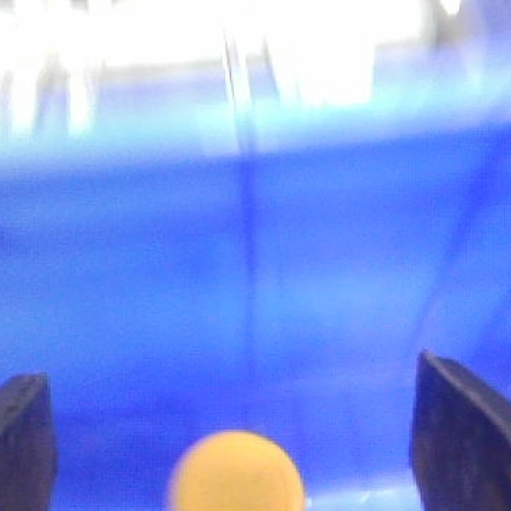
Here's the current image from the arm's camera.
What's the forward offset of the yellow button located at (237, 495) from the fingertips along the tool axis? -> 3.4 inches.
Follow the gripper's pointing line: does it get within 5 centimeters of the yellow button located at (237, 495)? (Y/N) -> N.
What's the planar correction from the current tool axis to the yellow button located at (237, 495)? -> 0.1 inches to the right, 3.6 inches down.
